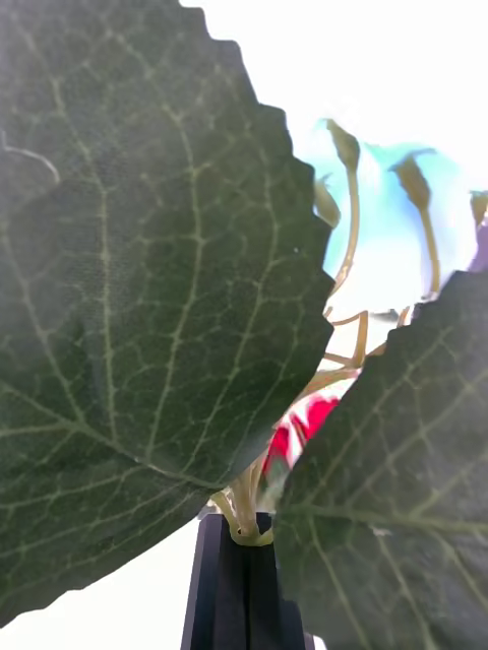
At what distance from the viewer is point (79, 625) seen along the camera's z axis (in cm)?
39.7
